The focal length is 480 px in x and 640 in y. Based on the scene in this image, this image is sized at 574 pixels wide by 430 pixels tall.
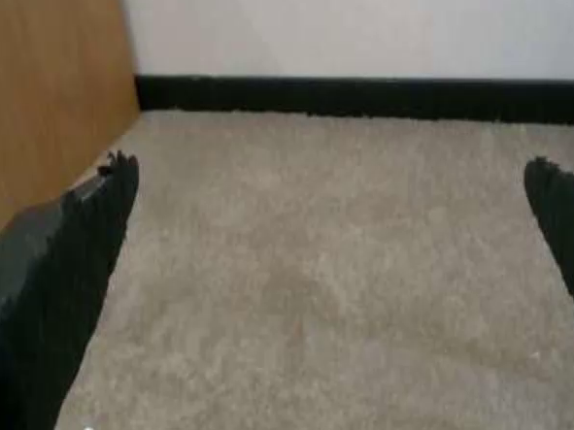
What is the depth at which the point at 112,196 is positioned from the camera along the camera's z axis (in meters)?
0.114

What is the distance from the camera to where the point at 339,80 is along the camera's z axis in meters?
0.723

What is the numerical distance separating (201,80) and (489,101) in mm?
456

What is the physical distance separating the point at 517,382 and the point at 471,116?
0.375 metres

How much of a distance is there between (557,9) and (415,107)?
0.678 ft

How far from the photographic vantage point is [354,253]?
1.692 ft

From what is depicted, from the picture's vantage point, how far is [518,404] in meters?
0.369

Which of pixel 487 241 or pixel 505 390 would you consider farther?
pixel 487 241

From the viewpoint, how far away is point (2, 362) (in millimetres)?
79

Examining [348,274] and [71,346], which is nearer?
[71,346]

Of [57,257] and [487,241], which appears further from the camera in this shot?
[487,241]

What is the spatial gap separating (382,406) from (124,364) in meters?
0.235

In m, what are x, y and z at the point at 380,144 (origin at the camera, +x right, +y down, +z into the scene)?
(0.133, -0.076, 0.669)

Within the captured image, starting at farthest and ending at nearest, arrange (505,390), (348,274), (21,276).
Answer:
(348,274) > (505,390) > (21,276)

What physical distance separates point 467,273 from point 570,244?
39.0 centimetres

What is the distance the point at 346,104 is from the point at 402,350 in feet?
1.257

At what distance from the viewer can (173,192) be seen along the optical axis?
0.645 m

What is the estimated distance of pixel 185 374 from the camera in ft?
1.408

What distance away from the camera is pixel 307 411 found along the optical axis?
0.389 m

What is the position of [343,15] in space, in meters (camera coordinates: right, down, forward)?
(0.083, -0.221, 0.681)

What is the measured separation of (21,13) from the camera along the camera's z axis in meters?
0.602

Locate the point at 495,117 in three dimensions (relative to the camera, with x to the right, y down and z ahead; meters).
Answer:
(0.301, -0.105, 0.671)

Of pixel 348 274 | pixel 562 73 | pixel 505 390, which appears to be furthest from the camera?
pixel 562 73
